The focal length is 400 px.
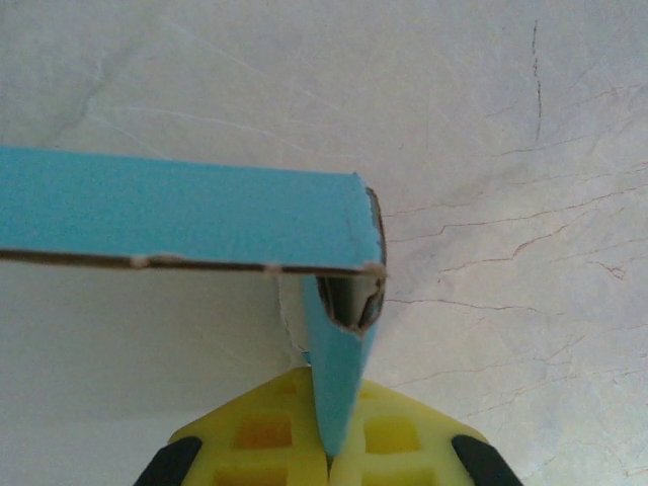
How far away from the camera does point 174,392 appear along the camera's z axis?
0.458 feet

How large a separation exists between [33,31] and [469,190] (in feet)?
0.506

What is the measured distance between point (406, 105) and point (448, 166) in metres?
0.028

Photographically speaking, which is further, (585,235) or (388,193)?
(585,235)

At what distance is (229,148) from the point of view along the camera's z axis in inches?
5.25

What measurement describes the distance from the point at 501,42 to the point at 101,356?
0.604ft

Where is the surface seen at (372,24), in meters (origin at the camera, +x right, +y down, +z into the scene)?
(0.019, -0.077, 0.139)

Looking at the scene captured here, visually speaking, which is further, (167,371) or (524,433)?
(524,433)

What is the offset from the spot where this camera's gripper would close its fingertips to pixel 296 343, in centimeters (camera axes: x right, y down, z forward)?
(-1.0, 0.1, 5.3)

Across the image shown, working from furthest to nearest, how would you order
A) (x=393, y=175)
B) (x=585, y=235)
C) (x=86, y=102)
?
(x=585, y=235)
(x=393, y=175)
(x=86, y=102)

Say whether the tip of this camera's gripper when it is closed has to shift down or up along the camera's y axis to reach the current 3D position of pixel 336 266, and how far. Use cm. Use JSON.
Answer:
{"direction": "up", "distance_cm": 3.3}

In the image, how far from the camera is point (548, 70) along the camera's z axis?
15.6cm

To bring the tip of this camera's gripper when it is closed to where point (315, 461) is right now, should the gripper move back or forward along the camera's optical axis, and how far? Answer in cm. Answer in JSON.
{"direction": "back", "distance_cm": 3.5}

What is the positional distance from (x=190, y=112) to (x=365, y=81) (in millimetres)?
61

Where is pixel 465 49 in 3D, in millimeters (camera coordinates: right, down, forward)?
(54, -73, 147)

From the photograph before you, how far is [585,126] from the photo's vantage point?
0.163 m

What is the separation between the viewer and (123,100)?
0.125m

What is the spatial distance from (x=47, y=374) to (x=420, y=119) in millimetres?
156

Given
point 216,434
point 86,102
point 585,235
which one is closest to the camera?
point 216,434

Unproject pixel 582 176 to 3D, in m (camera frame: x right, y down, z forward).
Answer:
(0.111, -0.029, 0.166)

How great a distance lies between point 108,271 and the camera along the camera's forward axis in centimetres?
12.9

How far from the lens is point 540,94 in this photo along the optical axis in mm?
157

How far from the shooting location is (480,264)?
0.526 feet

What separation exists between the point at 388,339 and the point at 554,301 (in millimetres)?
77

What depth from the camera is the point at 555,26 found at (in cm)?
15.4

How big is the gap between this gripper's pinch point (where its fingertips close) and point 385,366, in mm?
69
